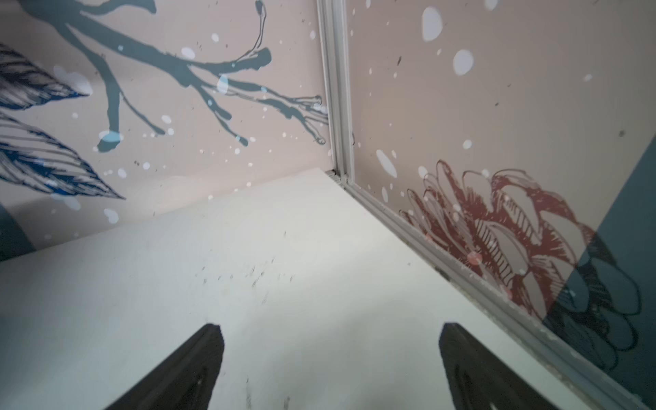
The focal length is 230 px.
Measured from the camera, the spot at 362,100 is 42.8 centimeters away.
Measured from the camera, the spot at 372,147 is 44.6 centimeters away.
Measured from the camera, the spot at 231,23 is 40.0 centimeters away.
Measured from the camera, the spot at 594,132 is 18.2 centimeters away.
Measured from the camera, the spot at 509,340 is 21.2 centimeters away.
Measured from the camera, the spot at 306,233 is 35.7 centimeters away.
